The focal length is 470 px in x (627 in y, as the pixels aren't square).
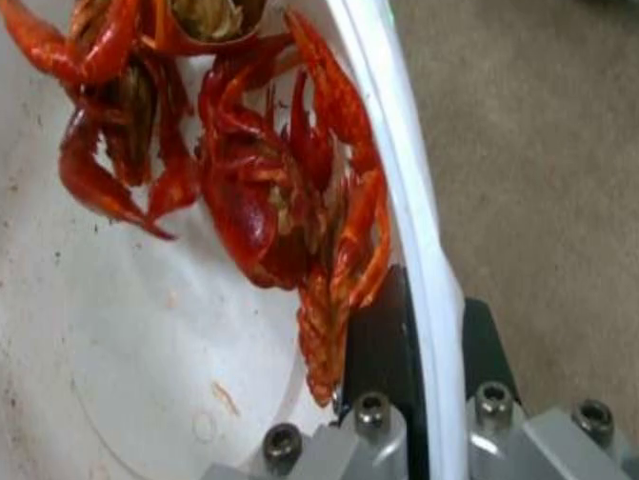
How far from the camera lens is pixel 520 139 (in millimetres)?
656

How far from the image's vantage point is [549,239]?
2.113 ft

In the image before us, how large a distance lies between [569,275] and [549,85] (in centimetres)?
20.8

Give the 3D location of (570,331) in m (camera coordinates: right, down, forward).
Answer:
(0.368, 0.101, 0.638)

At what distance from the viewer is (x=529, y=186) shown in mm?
654

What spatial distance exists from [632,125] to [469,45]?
0.243 metres

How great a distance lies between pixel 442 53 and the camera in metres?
0.703

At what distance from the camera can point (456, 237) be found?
70.9 cm

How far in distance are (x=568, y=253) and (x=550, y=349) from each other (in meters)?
0.110

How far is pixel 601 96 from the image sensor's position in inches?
23.91

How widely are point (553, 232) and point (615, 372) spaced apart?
0.173m

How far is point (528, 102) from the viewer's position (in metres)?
0.649

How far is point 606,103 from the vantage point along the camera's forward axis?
23.81 inches

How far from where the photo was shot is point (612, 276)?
0.608 m

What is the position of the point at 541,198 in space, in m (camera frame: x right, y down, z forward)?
(0.325, -0.046, 0.647)

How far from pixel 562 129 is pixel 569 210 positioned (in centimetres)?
8.9

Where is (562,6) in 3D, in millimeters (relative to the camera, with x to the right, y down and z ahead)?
(344, -249, 624)
